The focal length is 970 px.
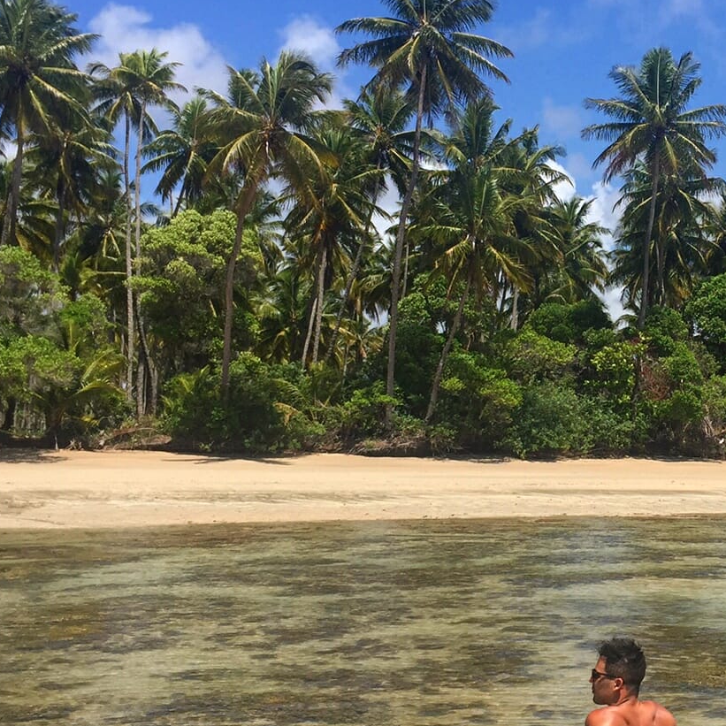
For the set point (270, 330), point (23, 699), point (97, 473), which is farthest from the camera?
point (270, 330)

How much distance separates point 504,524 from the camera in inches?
777

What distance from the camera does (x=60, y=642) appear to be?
9368 mm

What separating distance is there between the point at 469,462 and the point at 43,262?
73.8ft

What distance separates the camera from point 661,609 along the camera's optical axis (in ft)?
37.1

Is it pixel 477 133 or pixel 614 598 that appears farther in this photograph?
pixel 477 133

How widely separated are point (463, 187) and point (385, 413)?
7.98 m

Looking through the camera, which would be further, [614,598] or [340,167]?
[340,167]

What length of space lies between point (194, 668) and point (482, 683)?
2.48 m

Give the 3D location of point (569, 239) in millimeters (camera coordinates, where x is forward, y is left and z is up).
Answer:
(49843, -10725, 6424)

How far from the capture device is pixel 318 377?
107 ft

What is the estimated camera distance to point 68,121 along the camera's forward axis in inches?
1354

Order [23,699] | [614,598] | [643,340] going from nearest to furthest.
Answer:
[23,699] → [614,598] → [643,340]

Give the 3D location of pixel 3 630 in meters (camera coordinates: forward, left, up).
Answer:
(9.76, 3.53, -2.61)

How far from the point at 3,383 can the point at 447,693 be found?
70.9 ft

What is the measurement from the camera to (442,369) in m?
32.0

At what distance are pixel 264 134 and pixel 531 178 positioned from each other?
15.3m

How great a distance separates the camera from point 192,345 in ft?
119

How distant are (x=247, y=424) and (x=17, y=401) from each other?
7003mm

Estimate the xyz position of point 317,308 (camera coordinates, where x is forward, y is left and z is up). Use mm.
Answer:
(37484, 1737, 2133)

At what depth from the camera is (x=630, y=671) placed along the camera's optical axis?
4.84m

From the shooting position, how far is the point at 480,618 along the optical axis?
424 inches

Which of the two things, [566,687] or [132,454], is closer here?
[566,687]
